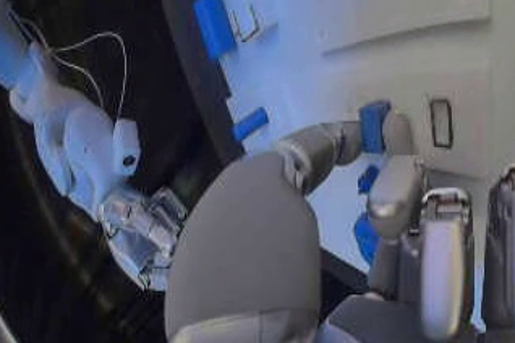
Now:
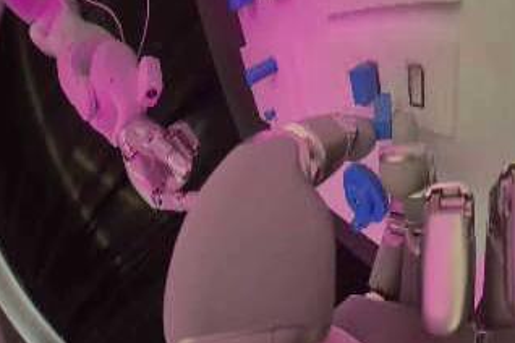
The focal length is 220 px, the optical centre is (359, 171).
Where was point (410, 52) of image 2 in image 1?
[431, 85]
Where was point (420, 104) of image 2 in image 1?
[447, 144]
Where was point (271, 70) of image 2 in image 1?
[261, 122]
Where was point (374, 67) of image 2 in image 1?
[387, 106]
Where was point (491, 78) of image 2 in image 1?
out of view
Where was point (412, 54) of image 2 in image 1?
[433, 87]
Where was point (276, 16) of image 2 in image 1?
[261, 62]
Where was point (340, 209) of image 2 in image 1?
[353, 259]
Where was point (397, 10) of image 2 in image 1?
[410, 36]
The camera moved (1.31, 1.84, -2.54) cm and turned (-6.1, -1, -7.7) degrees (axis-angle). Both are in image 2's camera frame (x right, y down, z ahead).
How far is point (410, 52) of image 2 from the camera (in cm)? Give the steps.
Match in image 1: (431, 85)
Lens distortion: too large to triangulate
Depth ≈ 12.9 cm
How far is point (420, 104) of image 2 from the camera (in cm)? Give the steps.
Match in image 1: (447, 144)
Lens distortion: too large to triangulate
Depth ≈ 14.2 cm
